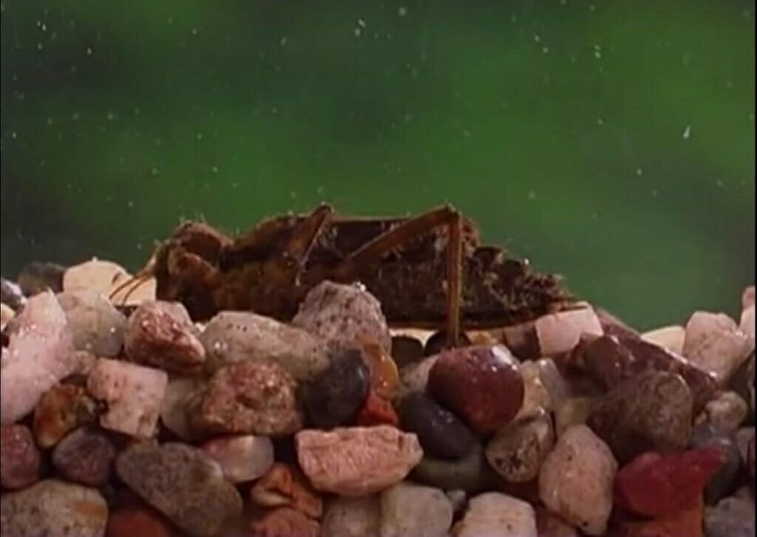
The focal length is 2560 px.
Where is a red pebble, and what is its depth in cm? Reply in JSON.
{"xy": [664, 480], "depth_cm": 23.8}
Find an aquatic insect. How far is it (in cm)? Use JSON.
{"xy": [352, 253], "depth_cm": 24.4}
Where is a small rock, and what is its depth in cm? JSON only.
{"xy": [262, 343], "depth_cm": 22.9}
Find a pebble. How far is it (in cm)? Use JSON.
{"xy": [356, 459], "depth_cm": 22.7}
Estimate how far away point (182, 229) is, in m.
0.244
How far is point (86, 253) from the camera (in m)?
0.243
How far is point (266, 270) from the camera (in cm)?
24.5
